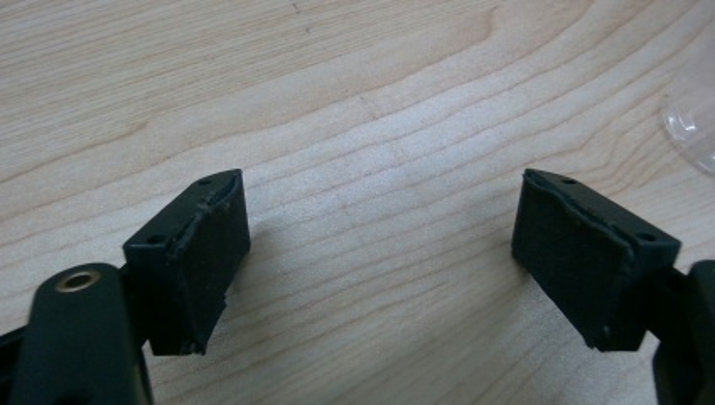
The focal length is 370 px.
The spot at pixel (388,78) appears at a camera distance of 12.7 cm.
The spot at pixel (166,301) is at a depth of 6.8 cm.
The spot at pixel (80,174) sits 10.9 cm from the camera.
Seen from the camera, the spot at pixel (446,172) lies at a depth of 11.2 cm.
